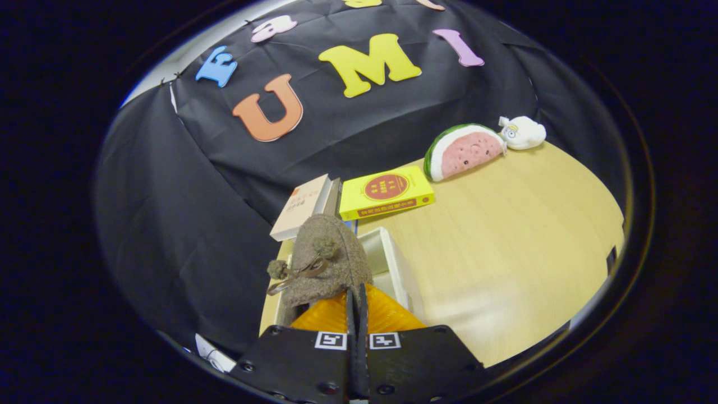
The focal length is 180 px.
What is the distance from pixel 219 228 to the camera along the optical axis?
660 millimetres

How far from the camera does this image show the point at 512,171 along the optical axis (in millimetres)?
432

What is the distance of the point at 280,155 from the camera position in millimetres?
743

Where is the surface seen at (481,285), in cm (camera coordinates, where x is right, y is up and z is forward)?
(22.4, -17.8, 25.7)

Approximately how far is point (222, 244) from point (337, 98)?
0.922m

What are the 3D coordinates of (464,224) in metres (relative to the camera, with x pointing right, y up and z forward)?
(0.243, -0.055, 0.391)

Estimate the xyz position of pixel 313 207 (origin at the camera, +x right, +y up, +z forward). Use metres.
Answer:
(-0.146, -0.010, 0.503)

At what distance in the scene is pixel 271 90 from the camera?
538 millimetres

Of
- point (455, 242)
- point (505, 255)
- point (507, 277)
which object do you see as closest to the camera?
point (507, 277)

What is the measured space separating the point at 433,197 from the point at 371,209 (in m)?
0.181

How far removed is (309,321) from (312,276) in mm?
53

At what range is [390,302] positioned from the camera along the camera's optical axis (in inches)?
4.34

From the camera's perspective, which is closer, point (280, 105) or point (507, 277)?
point (507, 277)

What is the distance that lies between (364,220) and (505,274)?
434 mm

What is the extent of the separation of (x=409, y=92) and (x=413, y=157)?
35.0cm

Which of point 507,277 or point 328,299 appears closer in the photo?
point 328,299

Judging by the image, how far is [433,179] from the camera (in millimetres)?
545

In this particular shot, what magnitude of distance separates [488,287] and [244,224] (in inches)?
40.45

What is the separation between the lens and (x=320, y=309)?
0.328 feet

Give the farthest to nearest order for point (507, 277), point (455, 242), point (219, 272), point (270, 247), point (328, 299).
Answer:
point (270, 247) → point (219, 272) → point (455, 242) → point (507, 277) → point (328, 299)

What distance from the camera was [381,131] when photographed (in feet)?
2.308

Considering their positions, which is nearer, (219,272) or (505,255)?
(505,255)

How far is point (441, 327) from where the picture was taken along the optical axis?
0.066 meters
